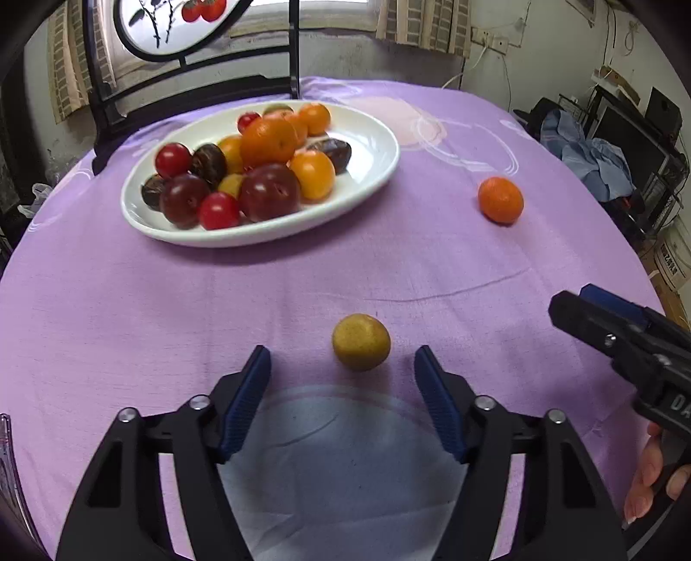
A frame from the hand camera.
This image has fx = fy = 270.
Is the small yellow fruit near (361, 342) a place that the white plate near (372, 130) reaches by moving closer to the camera or farther from the camera?
=> closer
Vertically in the frame, which direction is the small yellow fruit near (361, 342) from the white plate near (372, 130): down or up?
=> down
Hey, can you tell me if the small yellow fruit near (361, 342) is wider than 1 centimeter? Yes or no?
=> yes
